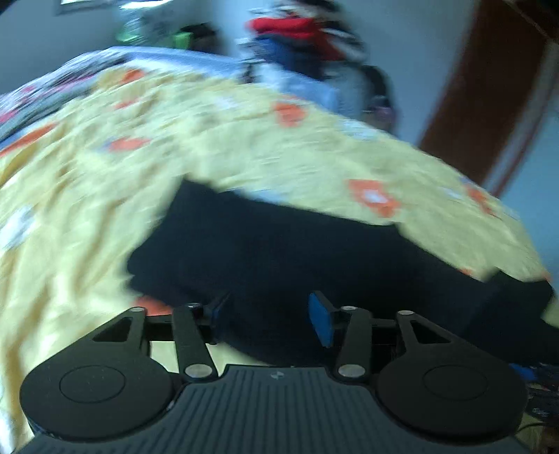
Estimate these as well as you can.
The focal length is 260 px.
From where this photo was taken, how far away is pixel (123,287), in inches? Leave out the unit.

8.4

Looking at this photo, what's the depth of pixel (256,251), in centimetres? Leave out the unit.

27.1

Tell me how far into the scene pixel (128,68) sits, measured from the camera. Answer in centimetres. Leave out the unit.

62.6

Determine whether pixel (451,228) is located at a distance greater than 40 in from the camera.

no

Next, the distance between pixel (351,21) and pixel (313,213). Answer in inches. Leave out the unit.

93.8

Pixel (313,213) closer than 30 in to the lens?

yes

